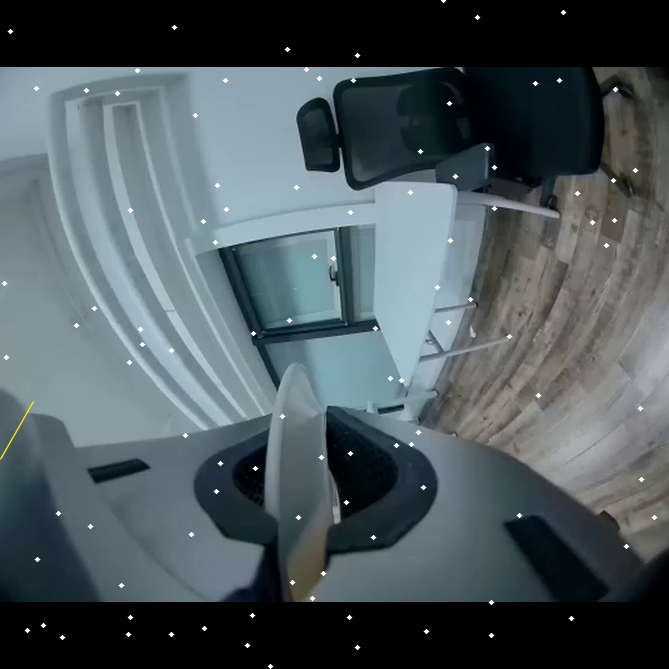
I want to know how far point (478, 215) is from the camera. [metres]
0.9

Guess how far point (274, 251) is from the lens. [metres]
1.2

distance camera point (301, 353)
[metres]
1.9

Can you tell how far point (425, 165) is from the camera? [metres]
0.5

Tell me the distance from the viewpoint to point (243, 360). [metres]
1.4

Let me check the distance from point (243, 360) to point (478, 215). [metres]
2.0

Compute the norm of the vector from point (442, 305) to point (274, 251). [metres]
1.3

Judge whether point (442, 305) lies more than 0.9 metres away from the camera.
Yes.

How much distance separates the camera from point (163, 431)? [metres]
1.5

